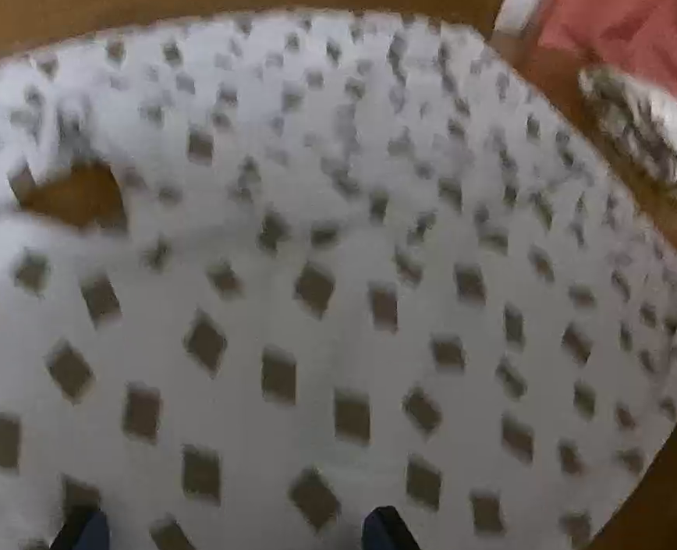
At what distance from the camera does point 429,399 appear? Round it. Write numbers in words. fifteen centimetres
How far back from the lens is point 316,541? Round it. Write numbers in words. twelve centimetres
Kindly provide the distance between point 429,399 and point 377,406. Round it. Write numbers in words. two centimetres
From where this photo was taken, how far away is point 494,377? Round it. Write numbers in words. seventeen centimetres
